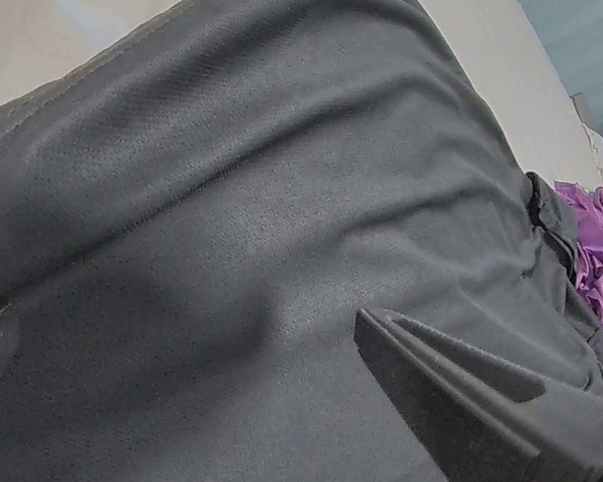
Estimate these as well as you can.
What's the distance from my viewpoint to the spot at pixel x=409, y=169 in millimeters? Digits only.
227
Report the depth value at the spot at pixel x=306, y=146. (Unit: millimeters) Digits only.
165
depth from camera for the spot at pixel x=218, y=136
(Unit: millimeters) Digits only.
129
depth of the spot at pixel x=257, y=308
(Unit: millimeters) Digits only.
139
Now find how far the spot at pixel x=227, y=35 is from the spot at pixel x=113, y=59. (Unit: millimeters) Digits only.
53
Tell me how far into the scene the spot at pixel x=234, y=277 sits, measured from the camera. (Unit: millimeters) Digits only.
133
Give me the range from the camera to the spot at pixel x=113, y=59. (Unit: millimeters) Digits only.
101
Let me know the depth of the spot at pixel x=227, y=35. (Unit: millimeters) Digits only.
133
